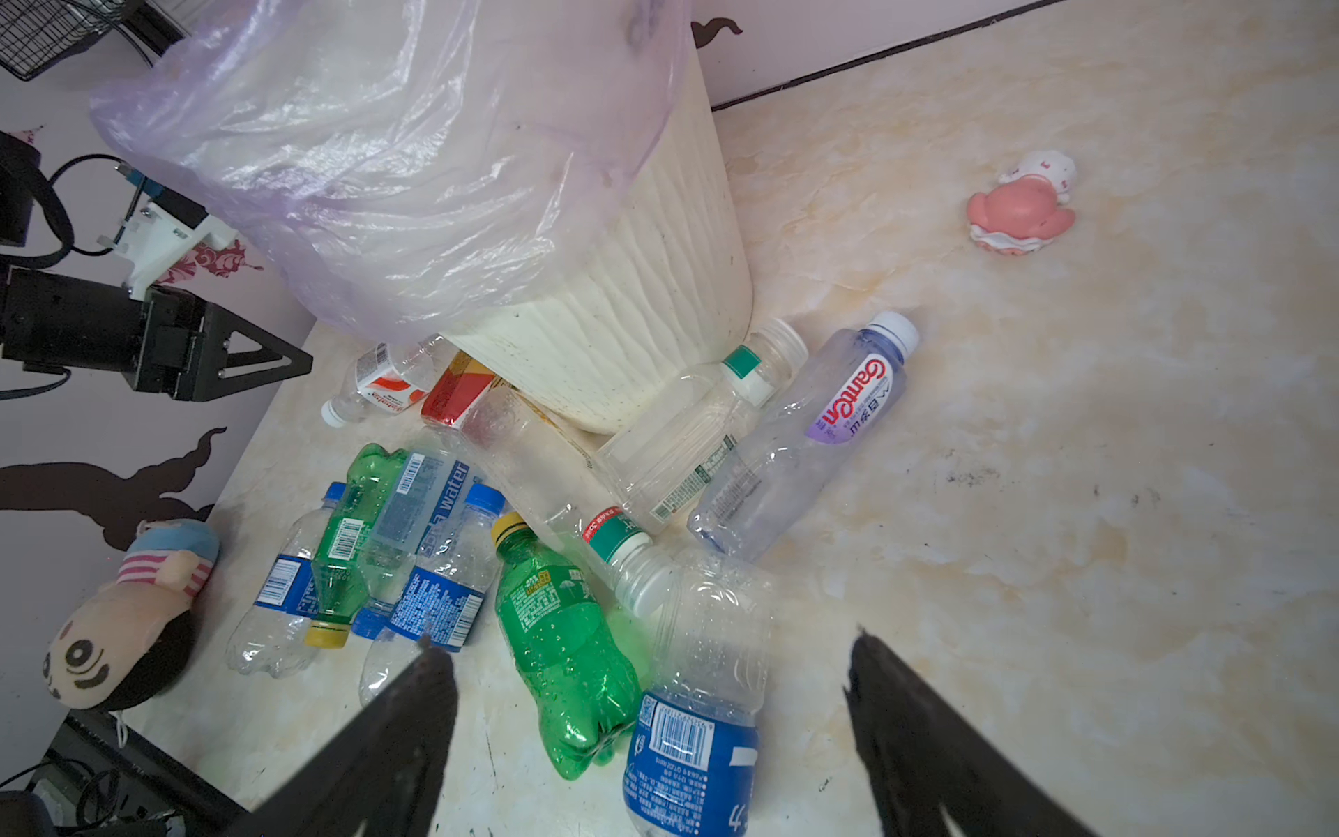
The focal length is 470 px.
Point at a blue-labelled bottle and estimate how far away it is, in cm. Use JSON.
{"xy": [697, 739], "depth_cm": 22.7}
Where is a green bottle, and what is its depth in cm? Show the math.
Position in the image: (565, 652)
Edge pixels: (514, 657), (607, 623)
Size in the image = sqrt((607 - 514)^2 + (657 - 623)^2) = 99 px
True size: about 5.9 cm
Distance = focal length * true size / size in the image = 470 * 5.9 / 99 = 28.0 cm
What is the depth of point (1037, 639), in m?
0.24
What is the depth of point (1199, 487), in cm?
23.8
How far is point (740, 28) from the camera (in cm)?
52.1
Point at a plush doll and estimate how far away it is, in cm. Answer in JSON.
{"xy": [123, 616], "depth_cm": 46.0}
